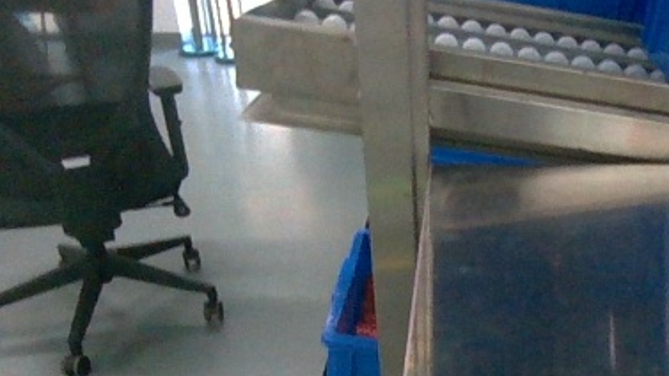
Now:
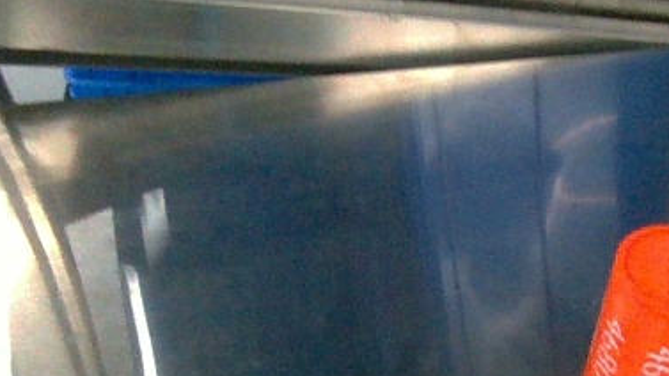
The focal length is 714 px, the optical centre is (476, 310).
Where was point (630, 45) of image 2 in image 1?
out of view
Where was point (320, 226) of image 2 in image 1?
[658, 232]
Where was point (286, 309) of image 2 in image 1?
[648, 264]
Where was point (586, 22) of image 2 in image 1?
out of view
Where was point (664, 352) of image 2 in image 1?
out of view
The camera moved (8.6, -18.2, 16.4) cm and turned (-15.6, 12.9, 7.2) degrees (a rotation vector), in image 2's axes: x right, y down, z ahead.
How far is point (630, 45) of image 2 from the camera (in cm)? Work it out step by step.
In image 1: out of view, so can't triangulate
Estimated depth ≈ 56.9 cm
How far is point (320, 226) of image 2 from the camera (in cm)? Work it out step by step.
In image 1: (658, 232)
Lens distortion: small
Corrected for the turn = (658, 232) rotated by (15.6, -12.9, -7.2) degrees = (476, 16)
Disparity in y = 16 - 226 = -210 px
Pixels from centre = 16 - 310 = -294 px
Depth = (focal length × move down - pixels from centre × move ahead) / disparity = (714 × (-18.2) - (-294) × 16.4) / (-210) = (-12994.8 - (-4821.6)) / (-210) = -8173.2 / (-210) = 38.9 cm
